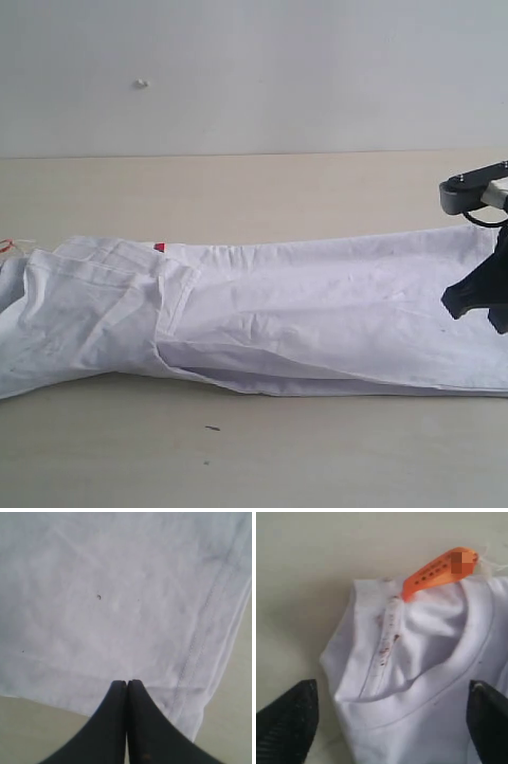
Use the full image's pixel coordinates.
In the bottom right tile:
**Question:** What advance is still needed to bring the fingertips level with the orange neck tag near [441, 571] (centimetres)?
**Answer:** The orange neck tag near [441, 571]: 5.2 cm.

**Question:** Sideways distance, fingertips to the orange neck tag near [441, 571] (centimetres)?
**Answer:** Estimate: 2.7 cm right.

